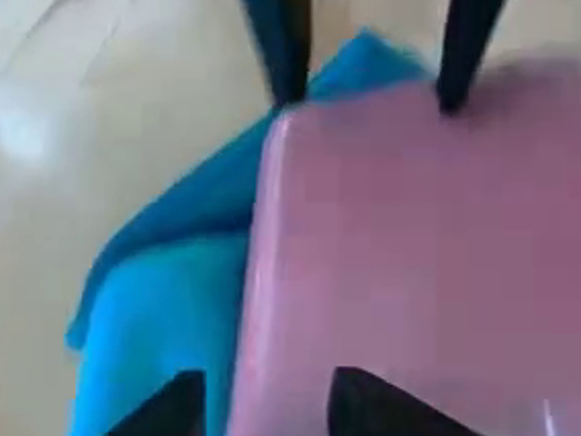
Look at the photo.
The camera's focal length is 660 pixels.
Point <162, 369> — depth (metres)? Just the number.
0.130
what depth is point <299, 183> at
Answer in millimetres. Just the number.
141
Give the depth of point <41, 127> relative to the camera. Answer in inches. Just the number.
8.6
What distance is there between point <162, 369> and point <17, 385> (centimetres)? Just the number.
3.6
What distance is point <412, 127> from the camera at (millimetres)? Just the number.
142
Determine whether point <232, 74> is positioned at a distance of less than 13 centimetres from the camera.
no
